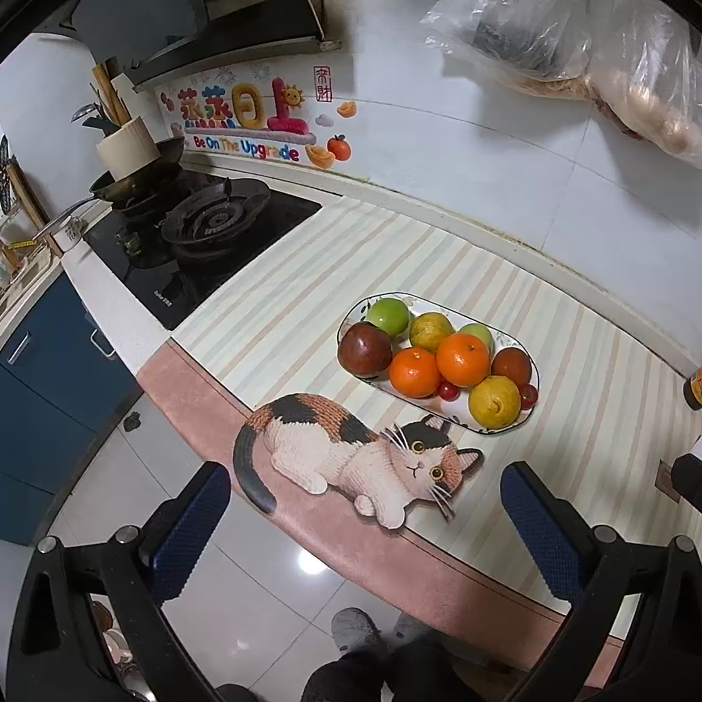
Query: If the arm picks up objects in order from the left of the image to the right, which does it grab first, the brown fruit at pixel (365, 347) or the yellow fruit at pixel (494, 400)?
1: the brown fruit 2: the yellow fruit
Result: 1
Query: If this image were projected onto a thin translucent screen, which side of the brown fruit at pixel (365, 347) would the yellow fruit at pixel (494, 400) seem to be on, left or right, to someone standing behind the screen?
1: left 2: right
Result: 1
